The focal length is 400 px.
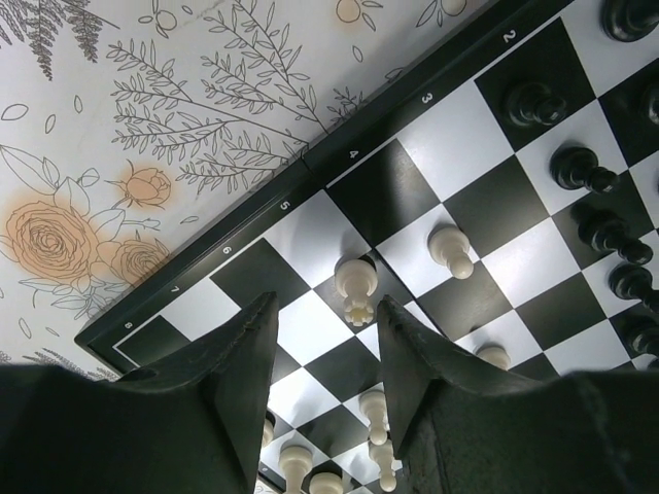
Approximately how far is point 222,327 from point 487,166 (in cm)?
11.0

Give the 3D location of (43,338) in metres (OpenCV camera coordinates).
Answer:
(-0.150, 0.046, 0.207)

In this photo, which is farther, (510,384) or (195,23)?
(195,23)

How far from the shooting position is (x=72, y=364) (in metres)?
0.215

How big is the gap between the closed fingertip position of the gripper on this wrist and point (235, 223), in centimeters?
4.9

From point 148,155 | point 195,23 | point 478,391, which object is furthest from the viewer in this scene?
point 148,155

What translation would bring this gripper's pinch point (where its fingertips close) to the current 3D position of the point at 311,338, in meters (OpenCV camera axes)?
(-0.007, 0.021, 0.037)

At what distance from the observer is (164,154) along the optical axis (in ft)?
0.538

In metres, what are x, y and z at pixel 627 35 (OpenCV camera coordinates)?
(0.093, -0.067, 0.124)

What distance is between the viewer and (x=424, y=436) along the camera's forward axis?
0.257ft

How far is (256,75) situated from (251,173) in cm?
3.8

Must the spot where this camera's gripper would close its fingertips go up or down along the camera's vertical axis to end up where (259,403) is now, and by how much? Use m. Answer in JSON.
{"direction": "down", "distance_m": 0.026}

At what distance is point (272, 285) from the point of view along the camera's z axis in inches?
6.82

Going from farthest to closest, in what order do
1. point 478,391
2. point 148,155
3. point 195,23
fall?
point 148,155 → point 195,23 → point 478,391

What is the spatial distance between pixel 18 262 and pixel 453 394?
209 mm

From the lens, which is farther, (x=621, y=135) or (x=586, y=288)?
(x=586, y=288)

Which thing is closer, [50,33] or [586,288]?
[50,33]

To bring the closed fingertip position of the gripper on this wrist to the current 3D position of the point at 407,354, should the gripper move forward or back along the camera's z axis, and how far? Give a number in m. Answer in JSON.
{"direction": "back", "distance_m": 0.054}

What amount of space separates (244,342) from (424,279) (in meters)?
0.097

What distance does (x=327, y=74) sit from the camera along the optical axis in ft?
0.492

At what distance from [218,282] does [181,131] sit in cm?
6.4

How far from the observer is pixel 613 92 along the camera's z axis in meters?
0.137

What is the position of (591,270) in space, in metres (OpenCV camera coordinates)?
(0.111, 0.008, 0.169)

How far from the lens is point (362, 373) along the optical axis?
0.195m

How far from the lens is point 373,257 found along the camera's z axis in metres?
0.167

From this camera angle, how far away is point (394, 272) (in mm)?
170
